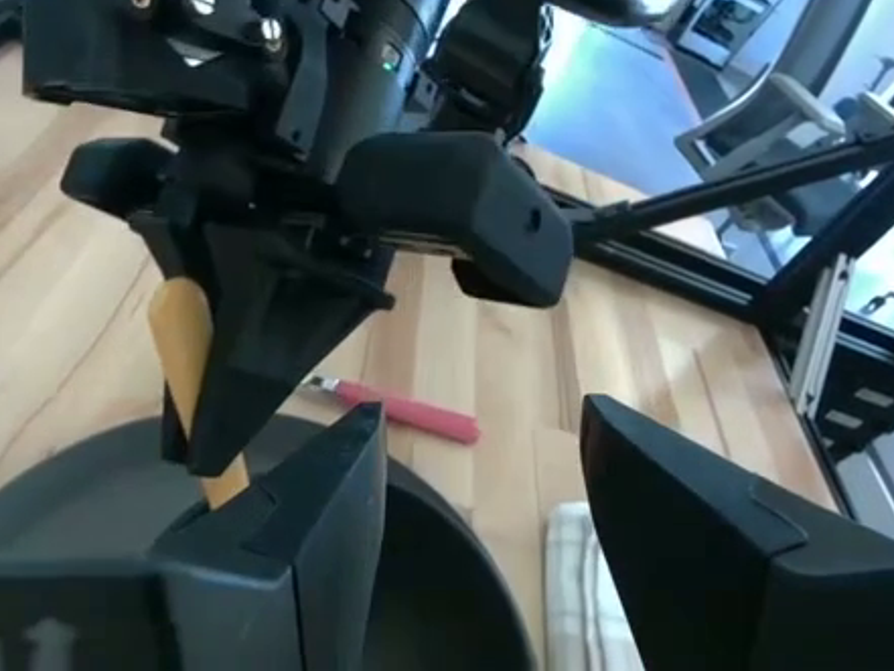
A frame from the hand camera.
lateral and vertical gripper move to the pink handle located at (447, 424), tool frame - right 0.6 cm / down 15.1 cm
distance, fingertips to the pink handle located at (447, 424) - 30.7 cm
